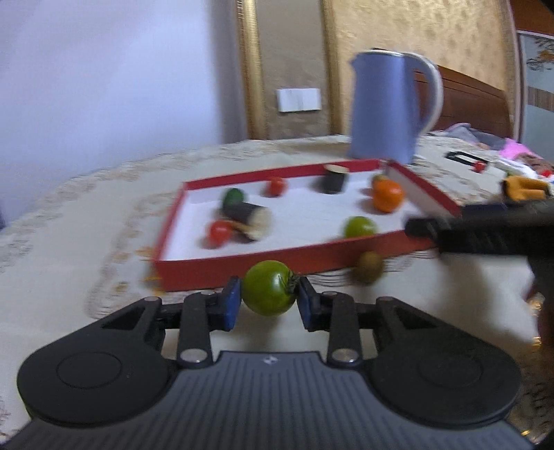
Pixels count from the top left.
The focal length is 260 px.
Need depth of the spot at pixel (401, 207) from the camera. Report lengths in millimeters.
310 millimeters
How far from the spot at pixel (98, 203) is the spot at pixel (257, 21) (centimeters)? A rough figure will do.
82 centimeters
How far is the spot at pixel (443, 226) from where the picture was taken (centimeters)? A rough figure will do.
13 centimeters
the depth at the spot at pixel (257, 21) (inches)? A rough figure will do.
30 inches
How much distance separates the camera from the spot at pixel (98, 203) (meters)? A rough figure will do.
0.42 meters
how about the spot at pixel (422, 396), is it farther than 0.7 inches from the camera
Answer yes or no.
Yes
